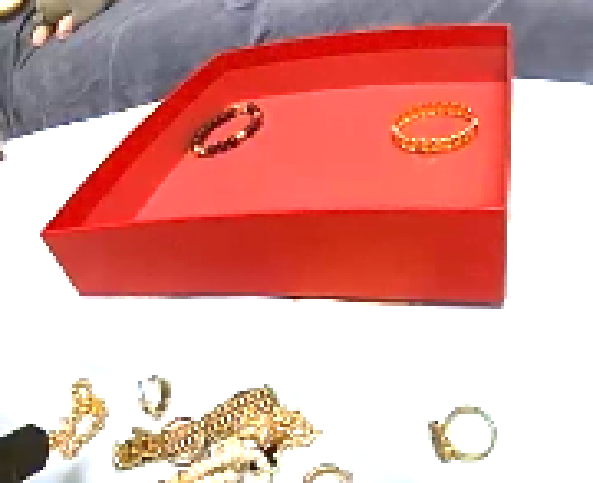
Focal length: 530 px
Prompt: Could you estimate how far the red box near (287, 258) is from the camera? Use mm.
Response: 229

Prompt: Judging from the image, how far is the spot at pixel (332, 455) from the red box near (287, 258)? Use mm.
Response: 87

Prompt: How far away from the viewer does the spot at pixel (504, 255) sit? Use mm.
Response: 192

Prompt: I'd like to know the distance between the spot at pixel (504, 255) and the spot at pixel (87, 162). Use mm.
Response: 392

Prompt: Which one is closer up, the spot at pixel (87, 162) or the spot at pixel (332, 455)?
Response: spot at pixel (332, 455)

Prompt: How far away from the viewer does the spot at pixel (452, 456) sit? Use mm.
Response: 166

